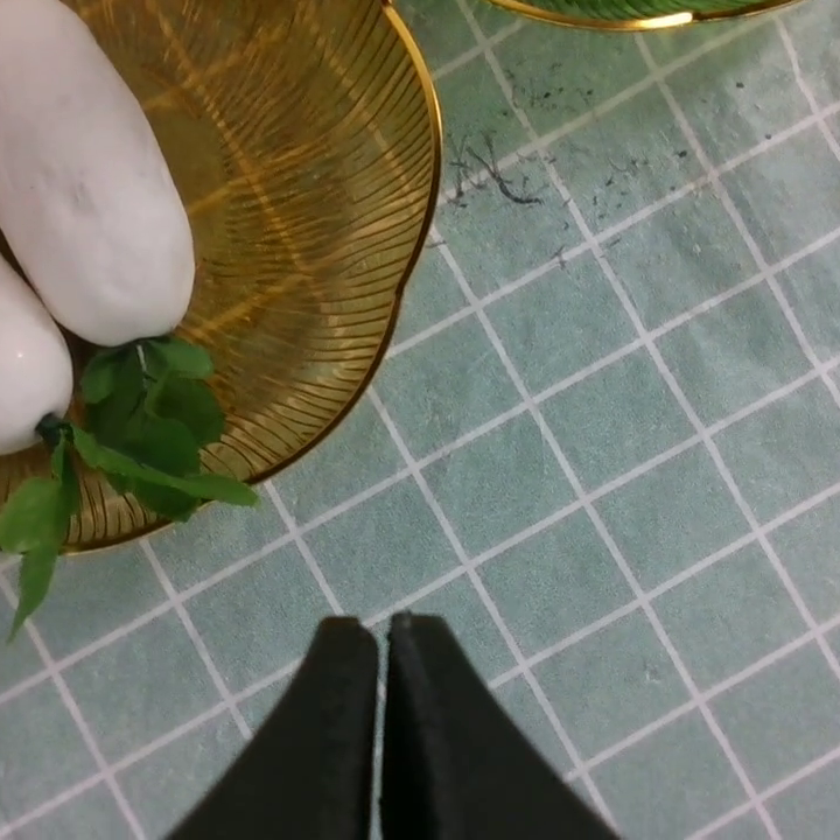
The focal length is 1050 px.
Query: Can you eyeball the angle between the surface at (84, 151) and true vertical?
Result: 75°
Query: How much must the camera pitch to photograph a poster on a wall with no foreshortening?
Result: 84°
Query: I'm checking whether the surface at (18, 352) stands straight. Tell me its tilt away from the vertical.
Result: 55°
